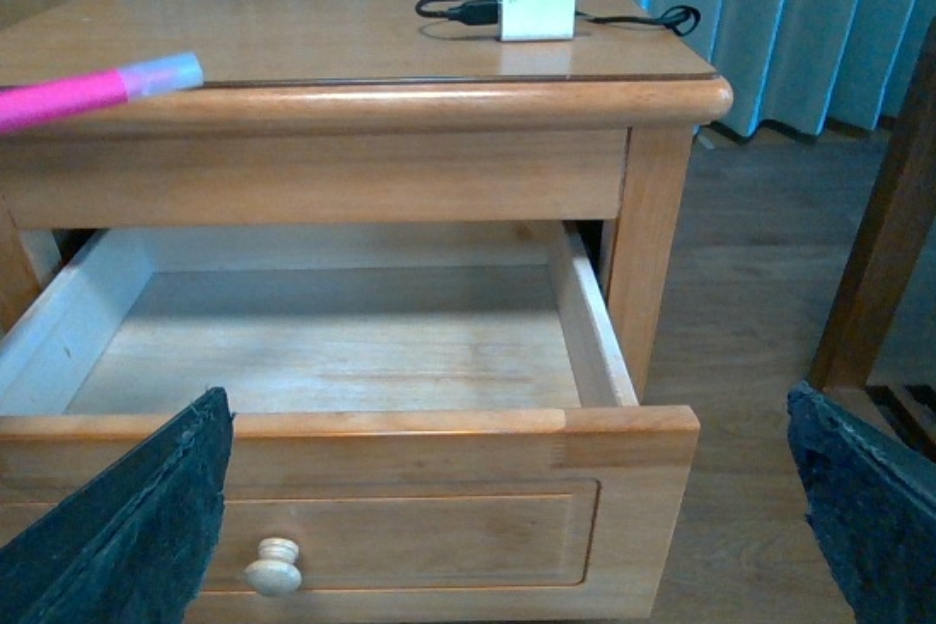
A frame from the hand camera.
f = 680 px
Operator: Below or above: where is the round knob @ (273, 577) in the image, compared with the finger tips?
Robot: Below
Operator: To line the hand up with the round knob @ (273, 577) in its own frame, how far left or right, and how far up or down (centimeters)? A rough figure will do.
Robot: Left 8cm and down 20cm
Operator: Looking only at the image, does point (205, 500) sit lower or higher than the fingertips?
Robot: Lower
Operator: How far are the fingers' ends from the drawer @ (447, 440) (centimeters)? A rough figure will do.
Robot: Around 18cm
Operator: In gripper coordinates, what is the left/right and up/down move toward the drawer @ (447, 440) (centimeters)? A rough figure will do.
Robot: Left 1cm and down 13cm
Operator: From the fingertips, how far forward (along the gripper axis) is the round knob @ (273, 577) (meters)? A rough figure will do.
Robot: Around 0.11m
